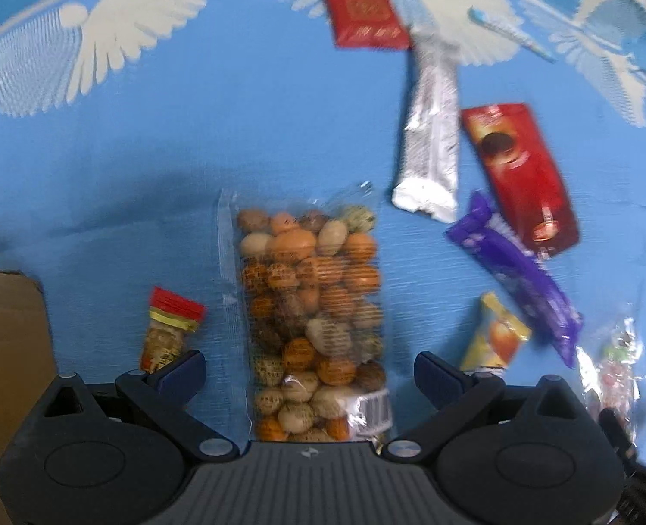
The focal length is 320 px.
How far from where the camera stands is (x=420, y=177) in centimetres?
17.4

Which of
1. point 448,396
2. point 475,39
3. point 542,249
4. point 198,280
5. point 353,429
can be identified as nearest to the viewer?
point 448,396

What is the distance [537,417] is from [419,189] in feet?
0.452

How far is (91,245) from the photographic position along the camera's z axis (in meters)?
0.157

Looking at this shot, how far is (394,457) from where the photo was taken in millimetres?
55

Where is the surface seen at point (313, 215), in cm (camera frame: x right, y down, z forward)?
(-0.5, -2.4, 16.4)

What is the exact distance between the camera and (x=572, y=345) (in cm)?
15.7

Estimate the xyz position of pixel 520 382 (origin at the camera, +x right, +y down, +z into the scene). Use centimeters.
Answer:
(13.1, 7.7, 17.1)

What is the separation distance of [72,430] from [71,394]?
27mm

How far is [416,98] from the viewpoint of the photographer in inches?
7.12

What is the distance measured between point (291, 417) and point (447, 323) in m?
0.100

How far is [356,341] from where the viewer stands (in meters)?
0.141

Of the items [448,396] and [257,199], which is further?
[257,199]

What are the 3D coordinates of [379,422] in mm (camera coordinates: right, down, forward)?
(27, 74, 135)

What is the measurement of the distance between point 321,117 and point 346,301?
0.363 ft

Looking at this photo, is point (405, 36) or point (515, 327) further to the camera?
point (405, 36)

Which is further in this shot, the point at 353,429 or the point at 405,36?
the point at 405,36

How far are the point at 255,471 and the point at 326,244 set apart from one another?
11.2 centimetres

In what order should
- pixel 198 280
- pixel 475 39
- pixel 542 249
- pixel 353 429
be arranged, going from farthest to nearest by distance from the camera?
pixel 475 39 → pixel 542 249 → pixel 198 280 → pixel 353 429

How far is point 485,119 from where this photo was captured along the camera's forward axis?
18.7 centimetres

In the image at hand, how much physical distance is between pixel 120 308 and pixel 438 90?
0.788ft

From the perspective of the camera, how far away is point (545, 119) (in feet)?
0.660

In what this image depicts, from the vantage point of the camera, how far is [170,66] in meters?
0.174
